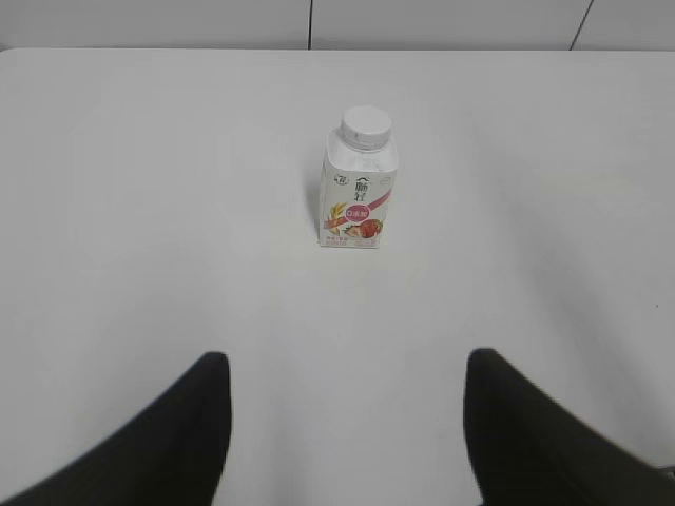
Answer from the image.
> camera to the bottle at <358, 198> distance pls
Use centimetres. Number only.
42.0
> What's farther from the viewpoint: point <426, 194> or point <115, 263>?
point <426, 194>
> How much more depth does point <228, 77> have than point <402, 258> in centimetres? Number only.
16.9
> Depth reading at point <270, 122> in centimetres? Number only.
58.2
> quick check: point <430, 487> or point <136, 169> closer to cam?
point <430, 487>
> How far does the bottle at <358, 198> sit from point <426, 194> in centimetres? Number only.
12.9
> Tell me how far it is between point <136, 169> and point <402, 258>. Use centimetres. Number only.
27.4
